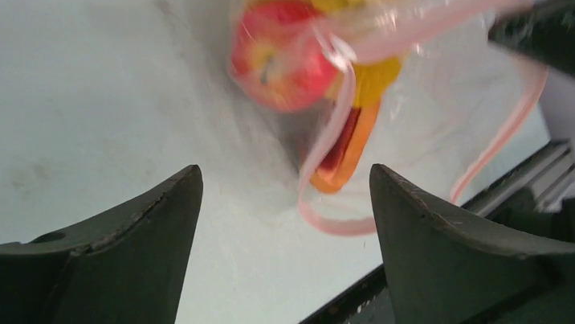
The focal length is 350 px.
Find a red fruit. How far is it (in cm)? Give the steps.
Pixel: (283, 72)
Opposite edges: (265, 3), (294, 111)
Apparent size = sqrt((294 - 265)**2 + (111 - 3)**2) = 112 px
True size ~ 7.4 cm
Depth = focal length * true size / apparent size = 350 * 7.4 / 112 = 23.1 cm
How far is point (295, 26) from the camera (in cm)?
21.0
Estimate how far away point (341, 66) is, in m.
0.18
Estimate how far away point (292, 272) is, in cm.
27.8
